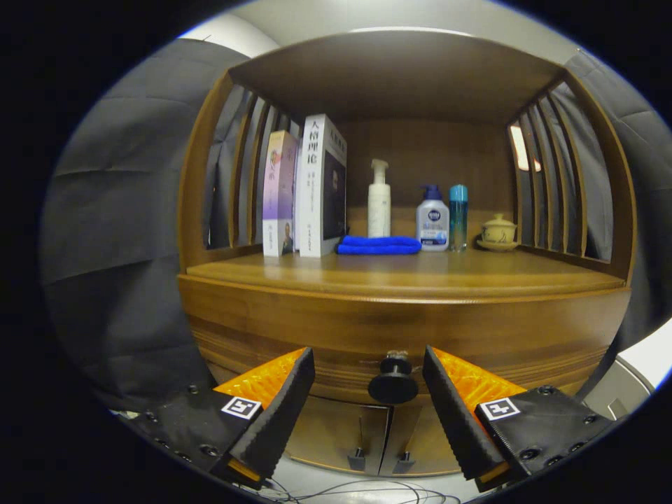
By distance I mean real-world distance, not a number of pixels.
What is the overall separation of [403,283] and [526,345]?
13.9 centimetres

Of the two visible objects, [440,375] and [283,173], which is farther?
[283,173]

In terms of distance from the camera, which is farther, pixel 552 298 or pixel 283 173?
pixel 283 173

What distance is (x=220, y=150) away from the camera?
0.762 m

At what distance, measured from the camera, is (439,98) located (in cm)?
33.6

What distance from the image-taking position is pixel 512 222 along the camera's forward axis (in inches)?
16.34

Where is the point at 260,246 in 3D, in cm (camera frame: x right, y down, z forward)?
(-13.6, -1.3, 39.7)

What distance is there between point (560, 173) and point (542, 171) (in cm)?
6.1

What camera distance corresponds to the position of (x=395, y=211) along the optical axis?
496 millimetres

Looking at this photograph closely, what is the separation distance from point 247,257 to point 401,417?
0.318 m

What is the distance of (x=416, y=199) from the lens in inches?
18.92

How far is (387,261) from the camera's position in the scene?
0.293 metres

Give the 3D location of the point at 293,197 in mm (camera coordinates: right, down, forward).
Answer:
(-73, -103, 371)

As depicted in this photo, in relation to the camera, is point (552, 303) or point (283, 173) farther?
point (283, 173)

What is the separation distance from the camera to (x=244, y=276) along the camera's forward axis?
226 millimetres

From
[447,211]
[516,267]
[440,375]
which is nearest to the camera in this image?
[440,375]

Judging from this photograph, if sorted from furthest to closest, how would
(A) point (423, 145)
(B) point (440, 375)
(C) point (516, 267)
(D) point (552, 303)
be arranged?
1. (A) point (423, 145)
2. (C) point (516, 267)
3. (D) point (552, 303)
4. (B) point (440, 375)

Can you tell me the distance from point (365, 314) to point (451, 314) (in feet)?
0.224

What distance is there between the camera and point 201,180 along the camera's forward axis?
0.255m

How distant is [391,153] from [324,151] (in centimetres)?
22.9

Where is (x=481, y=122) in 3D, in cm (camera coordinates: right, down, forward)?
(33.9, -38.1, 39.5)

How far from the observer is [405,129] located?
0.467 m

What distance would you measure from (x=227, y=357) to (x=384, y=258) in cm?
25.9
